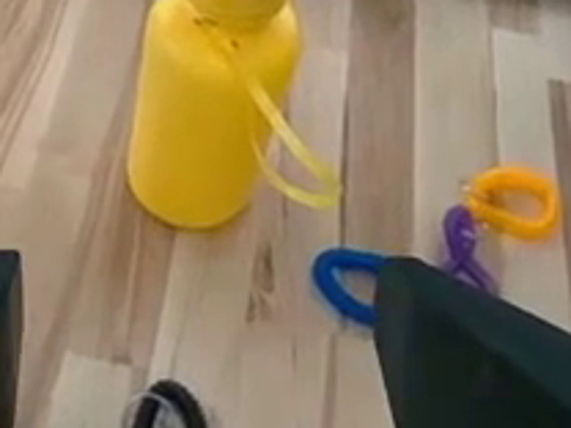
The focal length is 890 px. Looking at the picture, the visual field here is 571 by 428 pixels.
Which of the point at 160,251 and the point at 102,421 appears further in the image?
the point at 160,251

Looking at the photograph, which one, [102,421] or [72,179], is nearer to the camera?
[102,421]

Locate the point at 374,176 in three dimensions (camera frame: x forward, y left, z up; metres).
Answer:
(0.547, -0.050, 0.023)

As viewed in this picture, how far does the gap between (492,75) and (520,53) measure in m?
0.032

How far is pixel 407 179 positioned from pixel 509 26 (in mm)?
166

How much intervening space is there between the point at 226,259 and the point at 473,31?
259mm

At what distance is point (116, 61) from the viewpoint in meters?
0.551

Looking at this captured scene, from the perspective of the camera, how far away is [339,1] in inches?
24.50

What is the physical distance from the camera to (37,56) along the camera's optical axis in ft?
1.770

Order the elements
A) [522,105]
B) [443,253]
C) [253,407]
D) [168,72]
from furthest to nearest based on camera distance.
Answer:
[522,105] → [443,253] → [253,407] → [168,72]

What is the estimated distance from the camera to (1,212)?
0.476 meters

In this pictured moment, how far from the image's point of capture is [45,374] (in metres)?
0.435

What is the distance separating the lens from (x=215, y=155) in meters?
0.440

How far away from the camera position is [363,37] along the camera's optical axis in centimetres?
60.9

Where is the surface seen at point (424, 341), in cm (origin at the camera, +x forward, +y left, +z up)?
(9.7, -1.4, -1.3)

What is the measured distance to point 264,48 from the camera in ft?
1.291

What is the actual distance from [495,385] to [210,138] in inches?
13.85

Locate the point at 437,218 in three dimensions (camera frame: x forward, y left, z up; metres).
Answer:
(0.541, -0.085, -0.001)

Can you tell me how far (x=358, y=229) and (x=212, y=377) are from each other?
12.7 centimetres

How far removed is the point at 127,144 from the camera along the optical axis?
520mm

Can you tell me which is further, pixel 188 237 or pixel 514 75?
pixel 514 75

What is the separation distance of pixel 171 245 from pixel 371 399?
5.13 inches

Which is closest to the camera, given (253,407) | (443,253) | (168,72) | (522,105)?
(168,72)
